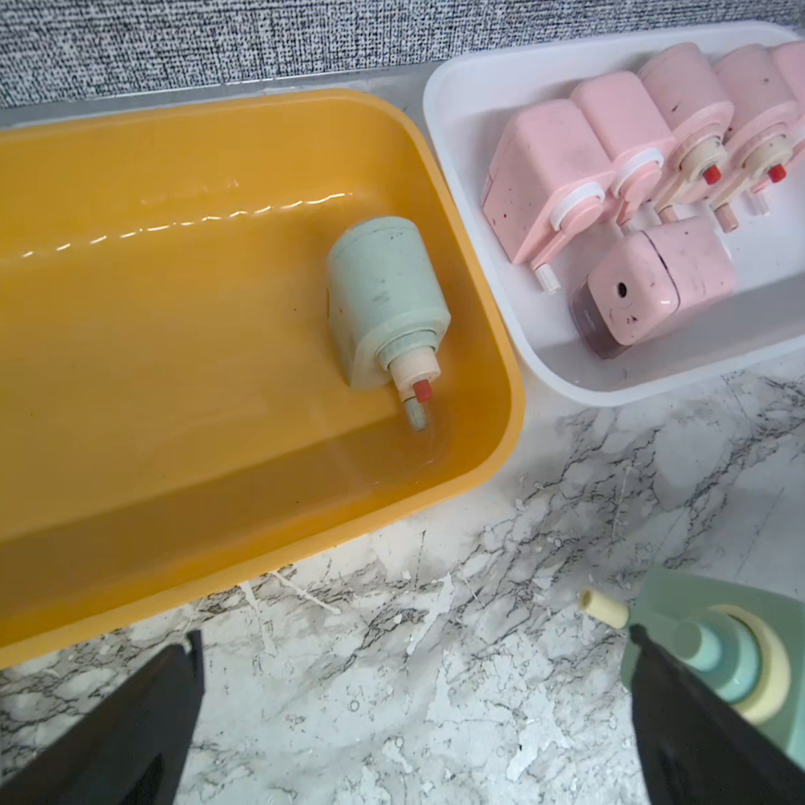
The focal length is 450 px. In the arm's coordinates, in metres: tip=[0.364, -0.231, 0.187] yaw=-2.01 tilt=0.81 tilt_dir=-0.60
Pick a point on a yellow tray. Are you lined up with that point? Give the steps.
Yellow tray: pixel (62, 428)
Going straight down, the gripper lands at: (355, 607)
Gap right in the image ≈ -0.174 m
Gap up in the image ≈ 0.094 m
Image right, in the arm's axes = (cos(yaw), sin(yaw)) = (cos(-2.01), sin(-2.01)) = (-0.425, -0.905)
Image up, in the arm's axes = (-sin(yaw), cos(yaw)) = (0.905, -0.425)
Move = gap right × image right + gap up × image up = -0.174 × (-0.425, -0.905) + 0.094 × (0.905, -0.425) = (0.159, 0.118) m
Goal = tip + move = (0.364, -0.231) + (0.159, 0.118) = (0.523, -0.113) m
Distance to move = √(0.159² + 0.118²) = 0.198 m
Lined up (within 0.02 m)? 0.198 ≥ 0.02, so no
